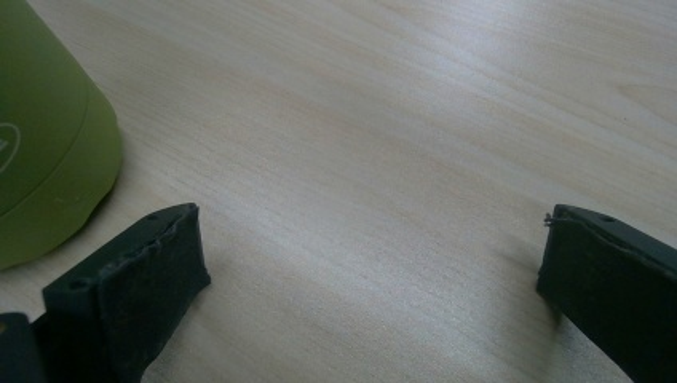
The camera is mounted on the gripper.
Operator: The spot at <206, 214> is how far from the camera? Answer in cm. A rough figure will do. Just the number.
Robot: 11
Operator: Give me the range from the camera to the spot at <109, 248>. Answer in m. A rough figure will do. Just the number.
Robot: 0.06
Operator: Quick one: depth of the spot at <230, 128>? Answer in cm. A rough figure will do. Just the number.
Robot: 12
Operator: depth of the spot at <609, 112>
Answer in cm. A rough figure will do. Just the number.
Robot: 12
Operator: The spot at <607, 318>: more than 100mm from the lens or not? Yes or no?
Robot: no
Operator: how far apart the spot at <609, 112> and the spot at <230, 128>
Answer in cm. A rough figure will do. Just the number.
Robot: 14
